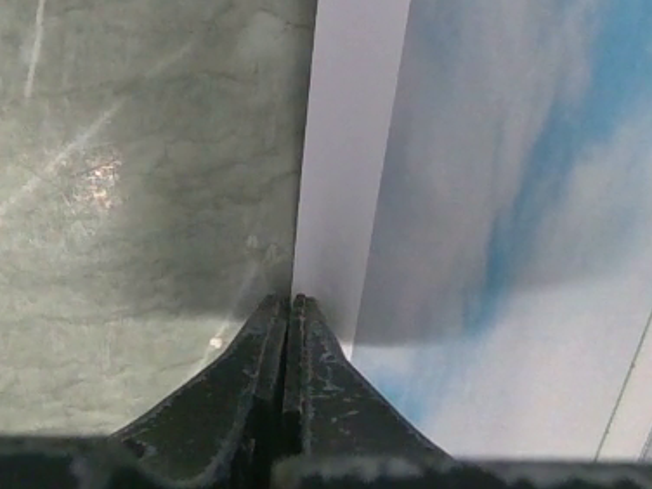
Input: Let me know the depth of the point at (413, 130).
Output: ~13.3 cm
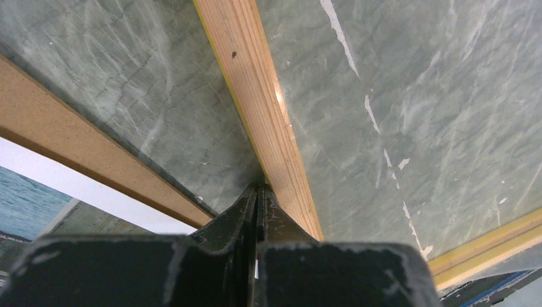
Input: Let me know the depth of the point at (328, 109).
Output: ~13.8 cm
